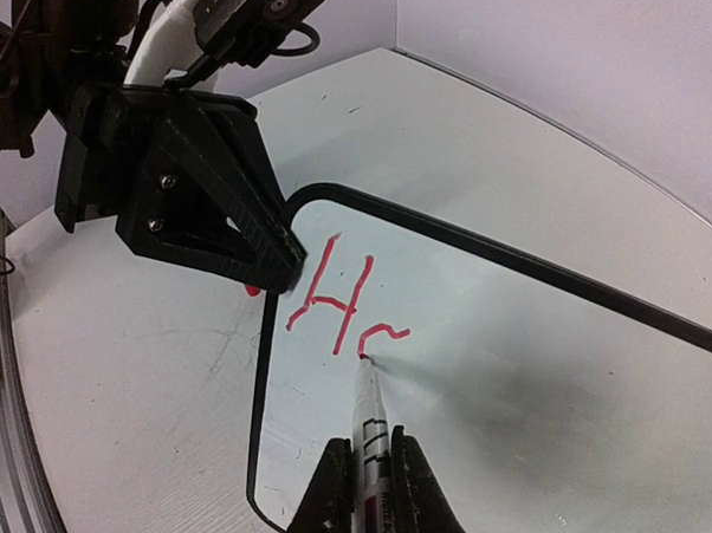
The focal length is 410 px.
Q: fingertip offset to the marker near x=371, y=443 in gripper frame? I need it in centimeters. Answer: 0.2 cm left, 0.8 cm up, 0.3 cm back.
